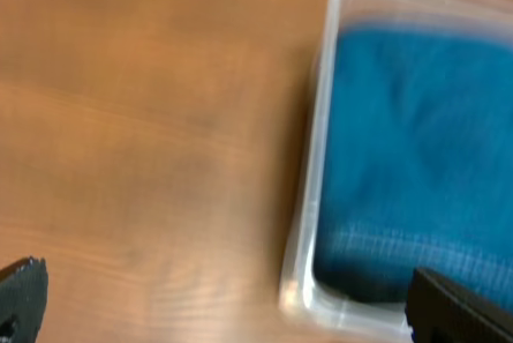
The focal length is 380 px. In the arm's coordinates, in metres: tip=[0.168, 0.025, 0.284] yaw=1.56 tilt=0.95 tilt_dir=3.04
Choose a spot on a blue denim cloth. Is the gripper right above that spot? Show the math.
Blue denim cloth: at (437, 202)
Going straight down, the gripper lands at: (181, 329)
Offset right in the image: about 0.210 m
Offset up in the image: about 0.096 m
Image right, in the arm's axes = (cos(yaw), sin(yaw)) = (cos(1.56), sin(1.56)) = (0.011, 1.000)
Image up, in the arm's axes = (-sin(yaw), cos(yaw)) = (-1.000, 0.011)
Move = offset right * image right + offset up * image up = 0.210 * (0.011, 1.000) + 0.096 * (-1.000, 0.011) = (-0.094, 0.211) m
New position = tip + move = (0.168, 0.025) + (-0.094, 0.211) = (0.074, 0.236) m
Distance to move = sqrt((-0.094)^2 + 0.211^2) = 0.231 m
Lined up (within 0.02 m)? 0.231 >= 0.02, so no
